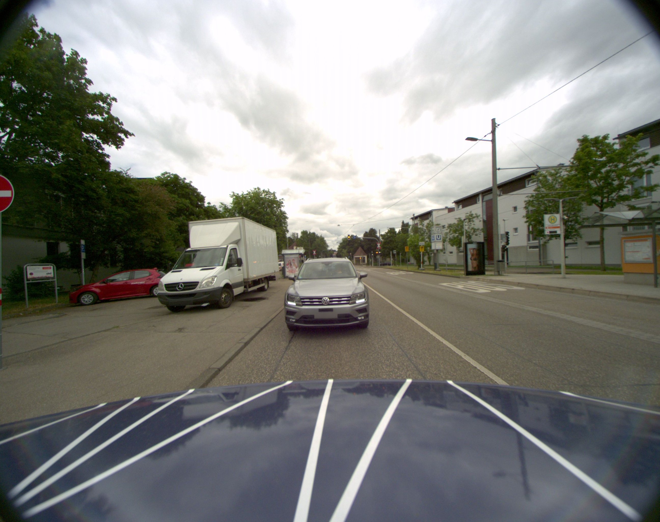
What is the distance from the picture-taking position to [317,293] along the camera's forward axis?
489cm

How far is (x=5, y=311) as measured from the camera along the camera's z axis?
975cm

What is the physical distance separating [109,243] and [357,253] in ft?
223

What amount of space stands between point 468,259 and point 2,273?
2845 centimetres

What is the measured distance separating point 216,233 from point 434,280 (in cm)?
1419

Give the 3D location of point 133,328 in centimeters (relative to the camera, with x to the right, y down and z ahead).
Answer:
(-540, 177, 632)

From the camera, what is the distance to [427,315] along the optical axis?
6855 millimetres

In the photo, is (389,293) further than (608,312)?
Yes

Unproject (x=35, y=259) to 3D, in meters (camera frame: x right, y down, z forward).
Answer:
(-18.90, -0.28, 14.80)

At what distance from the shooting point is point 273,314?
7395 millimetres

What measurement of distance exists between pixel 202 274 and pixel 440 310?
7725 millimetres

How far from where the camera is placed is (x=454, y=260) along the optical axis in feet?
136

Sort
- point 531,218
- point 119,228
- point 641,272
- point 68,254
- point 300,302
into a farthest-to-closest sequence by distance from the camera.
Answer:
point 531,218 → point 68,254 → point 119,228 → point 641,272 → point 300,302

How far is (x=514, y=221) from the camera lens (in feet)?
95.6

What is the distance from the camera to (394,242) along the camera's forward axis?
209 feet

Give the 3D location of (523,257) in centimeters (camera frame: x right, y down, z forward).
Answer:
(2345, -75, 2832)

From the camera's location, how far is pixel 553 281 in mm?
11363

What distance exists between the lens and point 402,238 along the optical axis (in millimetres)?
58199

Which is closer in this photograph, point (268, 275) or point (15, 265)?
point (268, 275)

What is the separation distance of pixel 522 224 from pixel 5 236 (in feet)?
147

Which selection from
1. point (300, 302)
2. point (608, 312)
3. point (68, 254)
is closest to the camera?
point (300, 302)

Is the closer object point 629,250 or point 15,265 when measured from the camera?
point 629,250

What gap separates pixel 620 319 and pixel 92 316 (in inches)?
619
